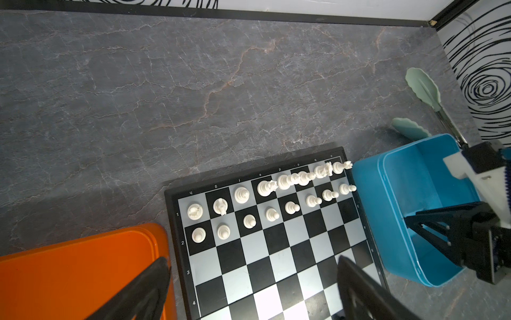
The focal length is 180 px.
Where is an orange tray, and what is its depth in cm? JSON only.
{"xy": [59, 280], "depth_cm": 18.7}
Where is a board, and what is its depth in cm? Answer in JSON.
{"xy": [265, 274], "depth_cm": 22.8}
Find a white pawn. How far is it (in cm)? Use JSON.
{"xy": [291, 208], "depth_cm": 24.1}
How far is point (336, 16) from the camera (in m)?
0.405
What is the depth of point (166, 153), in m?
0.243
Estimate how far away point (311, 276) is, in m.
0.243
